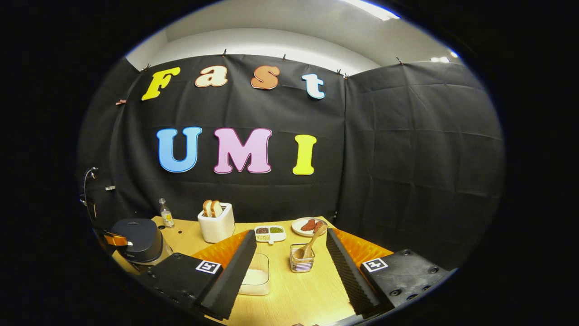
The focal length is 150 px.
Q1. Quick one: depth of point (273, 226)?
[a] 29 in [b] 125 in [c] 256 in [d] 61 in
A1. [a]

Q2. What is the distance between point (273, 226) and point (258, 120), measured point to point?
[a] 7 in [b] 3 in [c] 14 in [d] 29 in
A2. [d]

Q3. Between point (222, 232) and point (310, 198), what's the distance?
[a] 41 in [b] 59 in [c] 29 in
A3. [c]

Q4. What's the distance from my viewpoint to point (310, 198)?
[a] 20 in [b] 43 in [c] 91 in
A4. [b]

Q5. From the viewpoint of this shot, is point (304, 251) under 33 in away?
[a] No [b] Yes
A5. [b]

